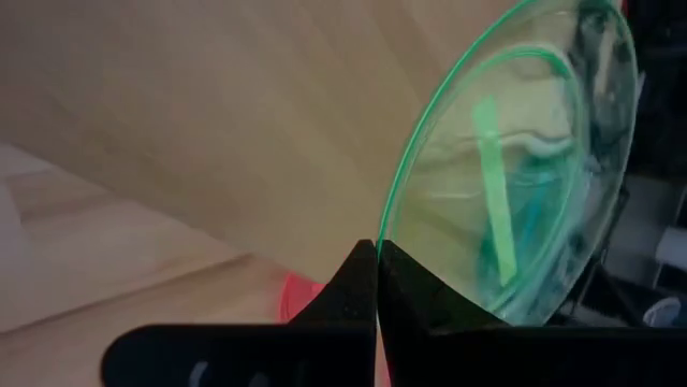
I'd like the distance from the camera to the point at (284, 130). Answer in a sentence.
Answer: The point at (284, 130) appears at a camera distance of 12 centimetres.
Is the point at (406, 313) nearer to the point the photo was taken from than the point at (69, 272)? Reply YES or NO.
Answer: YES.
The point at (89, 284) is further than the point at (83, 56) by how much? Answer in a sentence.
Answer: Subtracting the depth of the point at (83, 56) from that of the point at (89, 284) gives 14 centimetres.
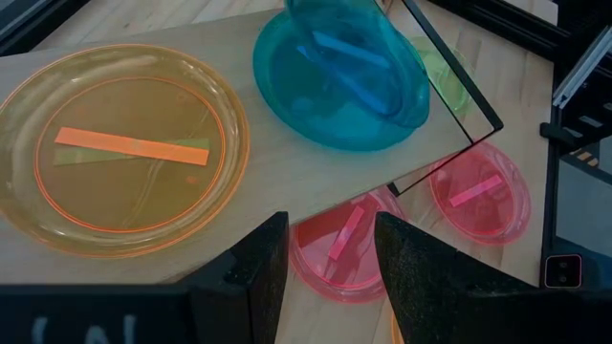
I'd like the distance from the camera to the point at (293, 184). Answer in a sentence.
Answer: The point at (293, 184) appears at a camera distance of 23 centimetres.
Is the point at (190, 171) nearer to the point the photo was taken from than the point at (592, 24)? Reply YES or NO.
Answer: YES.
The point at (563, 175) is further than the point at (236, 222) by how much? Answer in a sentence.
Answer: Subtracting the depth of the point at (236, 222) from that of the point at (563, 175) gives 29 centimetres.
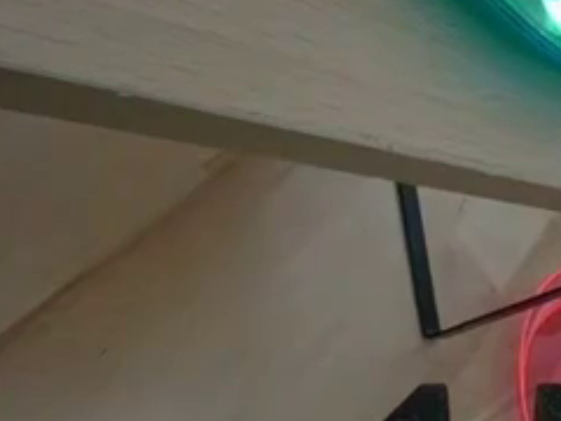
I'd like the distance from the camera to the point at (213, 284). Answer in a sentence.
Answer: The point at (213, 284) appears at a camera distance of 29 centimetres.
Is the point at (204, 127) nearer to the point the photo was taken from than the point at (5, 169)? Reply YES or NO.
Answer: YES.
The point at (513, 391) is further than the point at (104, 270) by how much? Answer in a sentence.
Answer: Subtracting the depth of the point at (104, 270) from that of the point at (513, 391) gives 9 centimetres.
